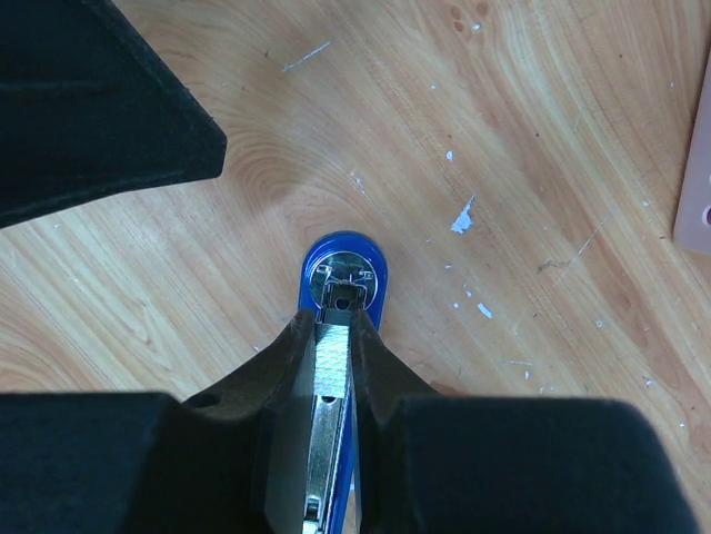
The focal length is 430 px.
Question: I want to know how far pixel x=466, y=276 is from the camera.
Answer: 7.6 in.

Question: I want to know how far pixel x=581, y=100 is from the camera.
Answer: 7.0 in.

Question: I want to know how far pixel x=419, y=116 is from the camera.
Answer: 7.0 in.

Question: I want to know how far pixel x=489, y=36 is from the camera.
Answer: 6.8 in.

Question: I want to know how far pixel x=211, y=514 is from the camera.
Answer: 1.8 in.

